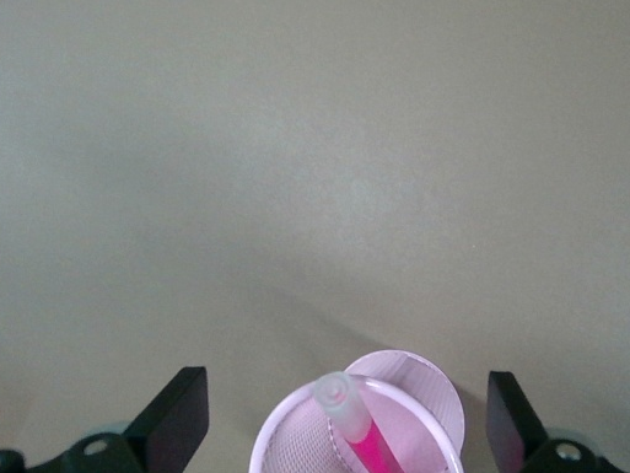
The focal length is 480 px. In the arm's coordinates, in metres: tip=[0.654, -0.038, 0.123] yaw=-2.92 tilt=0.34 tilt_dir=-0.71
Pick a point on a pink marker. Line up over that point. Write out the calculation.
Pink marker: pixel (338, 397)
Spot straight below the gripper: (368, 385)
Error right in the picture ≈ -0.008 m
Error up in the picture ≈ -0.002 m
Picture right, in the arm's axes = (cos(yaw), sin(yaw)) = (cos(-2.92), sin(-2.92)) = (-0.976, -0.220)
Picture up, in the arm's axes = (-sin(yaw), cos(yaw)) = (0.220, -0.976)
Move = error right · picture right + error up · picture up = -0.008 · (-0.976, -0.220) + (-0.002) · (0.220, -0.976) = (0.007, 0.004) m
New position = tip + move = (0.654, -0.038) + (0.007, 0.004) = (0.661, -0.034) m
Length of the move = √(0.007² + 0.004²) = 0.008 m
Lined up to begin with (within 0.02 m)? 0.008 < 0.02, so yes
